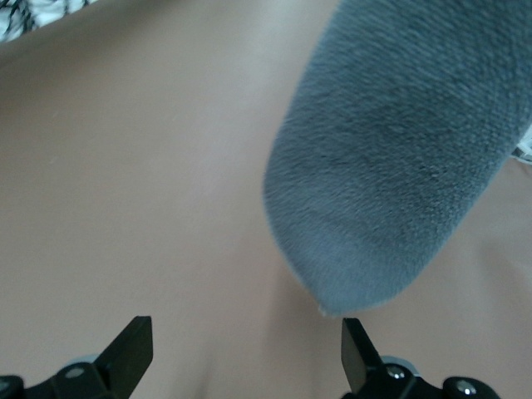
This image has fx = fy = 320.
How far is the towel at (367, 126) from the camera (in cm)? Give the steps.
Real size ~ 9.8 cm
Edges: (297, 91), (486, 186)
Size in pixels = sqrt((486 - 297)**2 + (186 - 91)**2) = 212 px
Depth = focal length * real size / size in pixels = 320 * 9.8 / 212 = 14.8 cm
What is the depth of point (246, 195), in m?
0.41
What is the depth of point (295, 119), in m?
0.16
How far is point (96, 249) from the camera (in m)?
0.33
